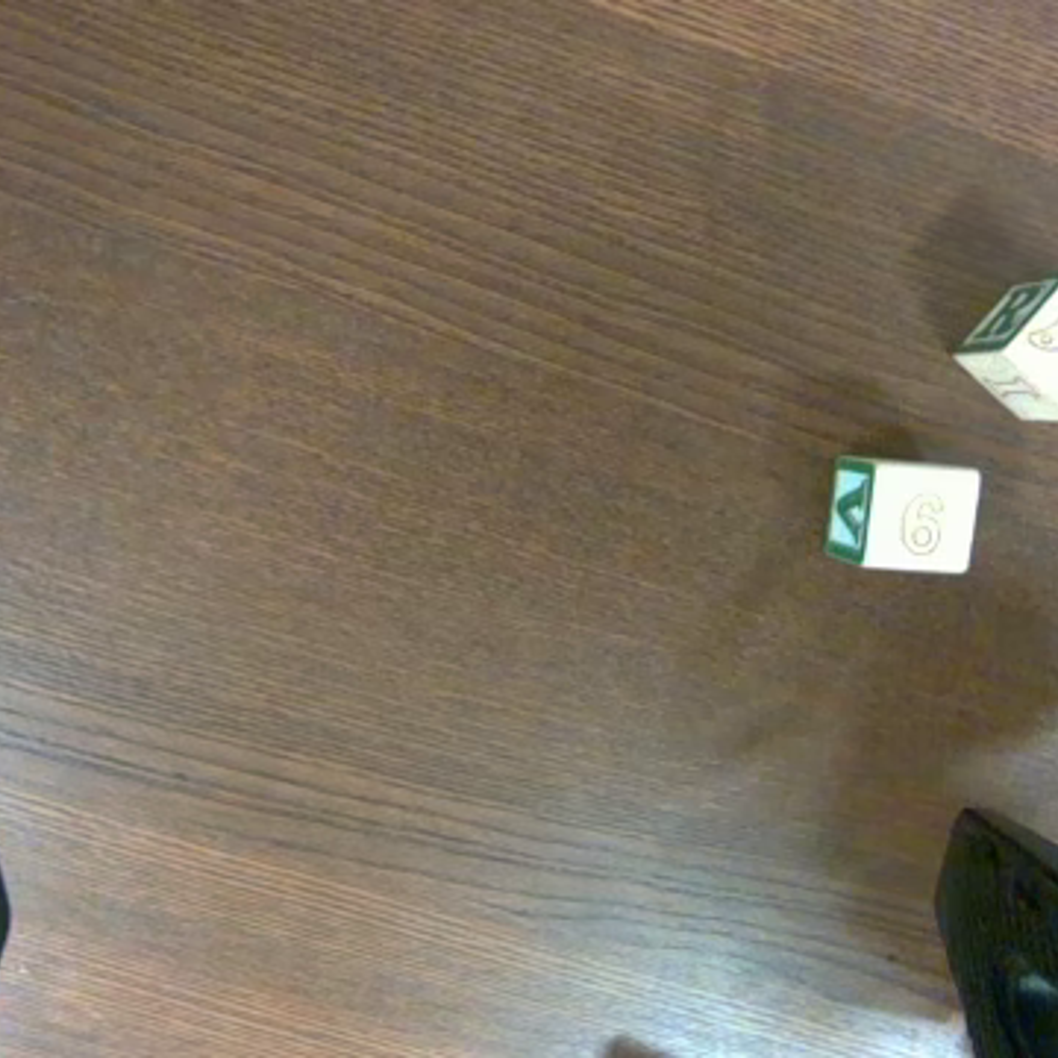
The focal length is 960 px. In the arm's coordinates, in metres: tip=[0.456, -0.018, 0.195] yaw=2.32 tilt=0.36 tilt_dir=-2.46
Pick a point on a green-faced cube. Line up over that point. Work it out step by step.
Green-faced cube: pixel (1053, 348)
Spot straight below the gripper: (459, 577)
Offset right in the picture: about 0.163 m
Offset up in the picture: about 0.070 m
Picture right, in the arm's axes = (cos(yaw), sin(yaw)) = (cos(2.32), sin(2.32)) = (-0.681, 0.732)
Picture up, in the arm's axes = (-sin(yaw), cos(yaw)) = (-0.732, -0.681)
Move = offset right * picture right + offset up * picture up = 0.163 * (-0.681, 0.732) + 0.070 * (-0.732, -0.681) = (-0.162, 0.072) m
Target = tip + move = (0.456, -0.018) + (-0.162, 0.072) = (0.294, 0.054) m
Length of the move = sqrt((-0.162)^2 + 0.072^2) = 0.177 m
Lined up already (within 0.02 m)? 0.177 >= 0.02, so no
